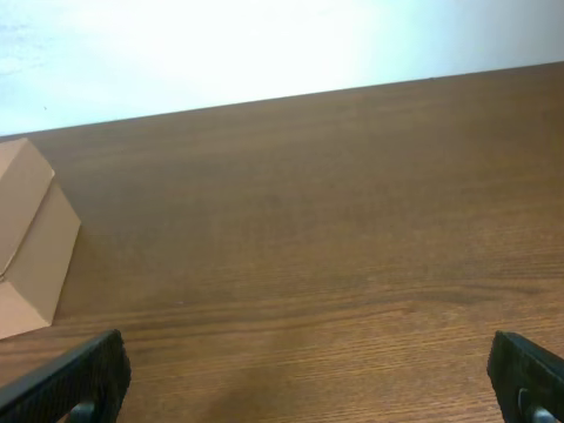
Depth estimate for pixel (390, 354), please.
About 250 mm.
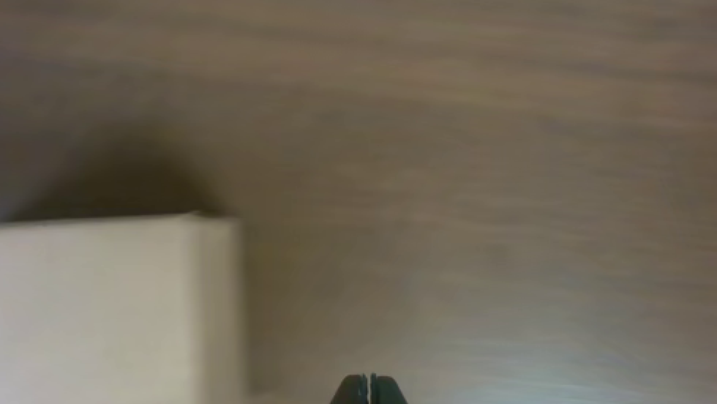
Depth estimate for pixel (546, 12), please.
About 369 mm.
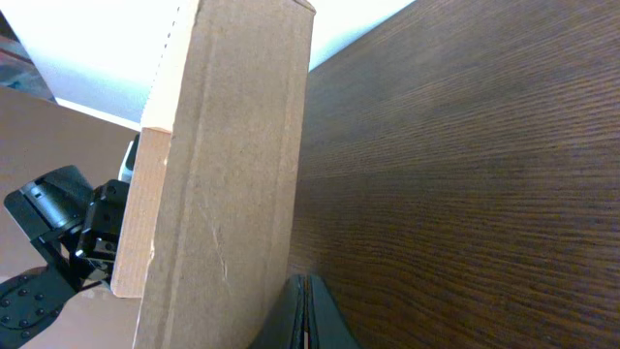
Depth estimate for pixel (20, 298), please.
About 282 mm.
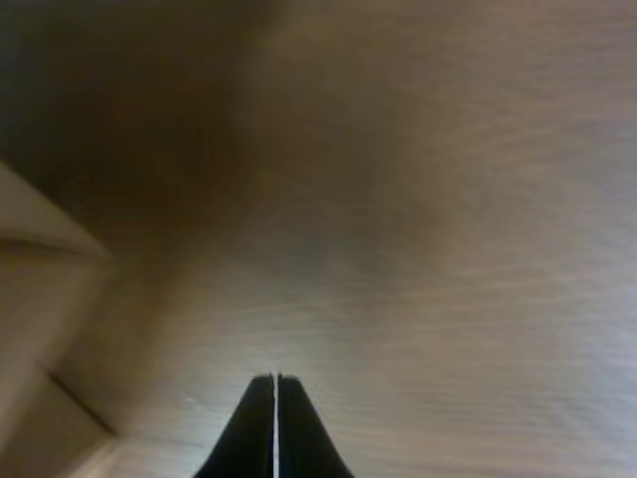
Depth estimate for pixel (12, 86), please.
About 147 mm.
